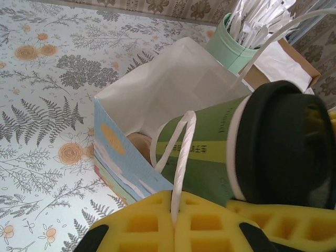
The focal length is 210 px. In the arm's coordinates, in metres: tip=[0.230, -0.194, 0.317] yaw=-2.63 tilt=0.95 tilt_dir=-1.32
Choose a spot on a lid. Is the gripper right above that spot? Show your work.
Lid: pixel (283, 147)
Going straight down, the gripper lands at: (113, 220)
Error right in the image ≈ 0.043 m
Error up in the image ≈ 0.021 m
Image right, in the arm's axes = (cos(yaw), sin(yaw)) = (cos(-2.63), sin(-2.63)) = (-0.872, -0.490)
Image up, in the arm's axes = (-sin(yaw), cos(yaw)) = (0.490, -0.872)
Move = error right × image right + error up × image up = 0.043 × (-0.872, -0.490) + 0.021 × (0.490, -0.872) = (-0.027, -0.039) m
Goal = tip + move = (0.230, -0.194) + (-0.027, -0.039) = (0.203, -0.233) m
Distance to move = √((-0.027)² + (-0.039)²) = 0.047 m
Lined up (within 0.02 m)? 0.047 ≥ 0.02, so no
